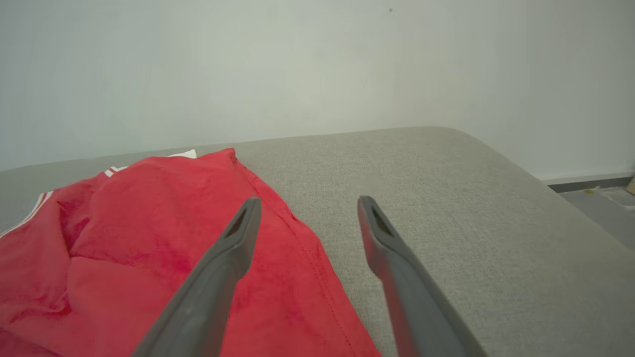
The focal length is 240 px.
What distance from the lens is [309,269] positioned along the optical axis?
19.8 cm

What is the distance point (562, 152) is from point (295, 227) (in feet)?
2.89

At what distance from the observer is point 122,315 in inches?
6.73

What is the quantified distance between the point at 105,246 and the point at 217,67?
46.4 cm

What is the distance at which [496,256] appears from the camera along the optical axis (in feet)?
0.70

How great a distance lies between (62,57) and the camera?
1.638 ft

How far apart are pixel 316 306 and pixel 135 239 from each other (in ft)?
0.58

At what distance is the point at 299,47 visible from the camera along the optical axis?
0.52 m

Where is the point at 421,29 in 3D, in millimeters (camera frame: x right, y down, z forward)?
(224, -363, 512)

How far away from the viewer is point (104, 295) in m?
0.18

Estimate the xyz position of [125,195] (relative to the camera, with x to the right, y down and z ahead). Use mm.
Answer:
(-196, -2, 242)

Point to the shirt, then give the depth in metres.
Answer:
[149,222], 0.230 metres

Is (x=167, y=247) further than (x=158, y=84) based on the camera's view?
No

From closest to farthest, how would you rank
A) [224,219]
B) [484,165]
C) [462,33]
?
[224,219]
[484,165]
[462,33]

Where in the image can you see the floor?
[596, 203]

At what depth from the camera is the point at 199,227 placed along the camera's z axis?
233 millimetres

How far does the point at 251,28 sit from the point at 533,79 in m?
0.67

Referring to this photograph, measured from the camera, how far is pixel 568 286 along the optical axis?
18.8 cm

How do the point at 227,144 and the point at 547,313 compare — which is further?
the point at 227,144
